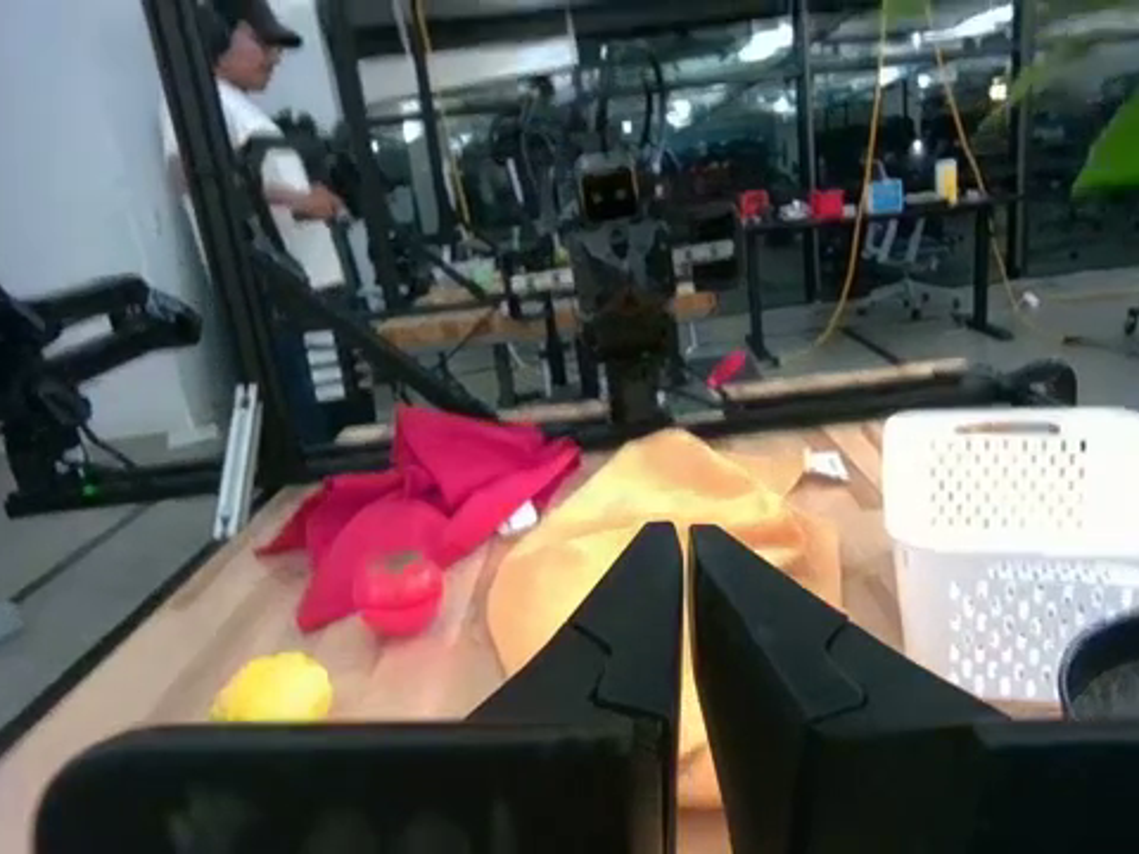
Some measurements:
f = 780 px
1. With columns numbered from the right edge, is the column shift that would bring the round red plastic tomato near (397, 594) to the centre positive or negative?
negative
2. Which half of the photo, right or left, would you crop off to keep the round red plastic tomato near (397, 594)?
right
